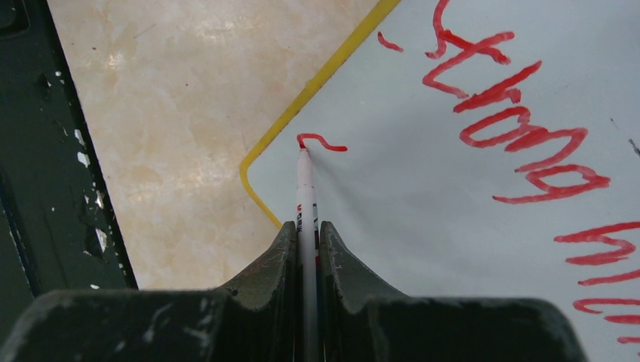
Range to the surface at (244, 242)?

253 millimetres.

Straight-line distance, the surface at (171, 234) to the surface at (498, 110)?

230 millimetres.

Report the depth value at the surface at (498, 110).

120 millimetres.

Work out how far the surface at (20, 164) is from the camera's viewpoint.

231 millimetres.

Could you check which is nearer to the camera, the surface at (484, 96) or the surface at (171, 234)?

The surface at (484, 96).

